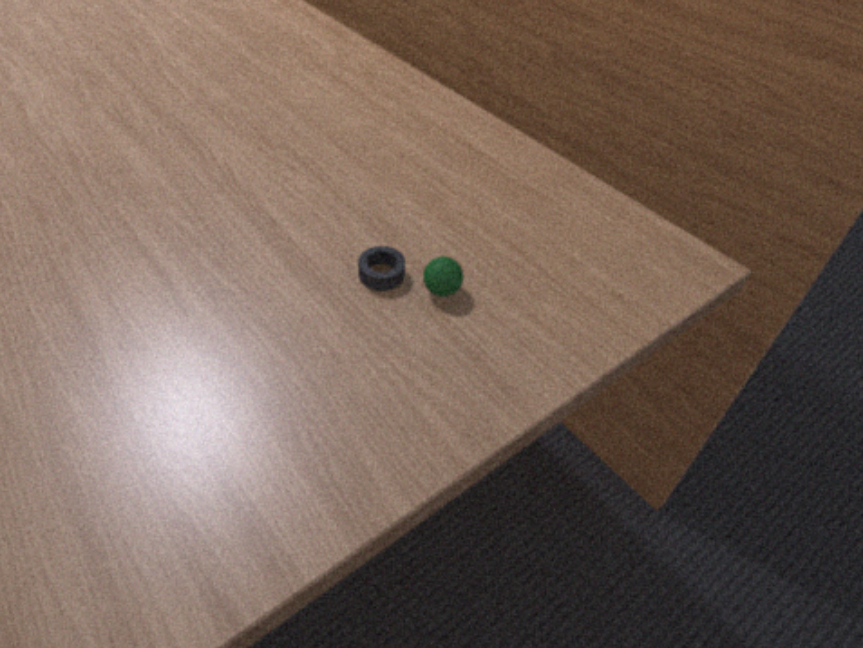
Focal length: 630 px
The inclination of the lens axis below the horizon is 48 deg.
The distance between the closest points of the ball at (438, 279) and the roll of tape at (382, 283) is 21 millimeters.
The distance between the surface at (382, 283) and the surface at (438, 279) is 58 millimeters.
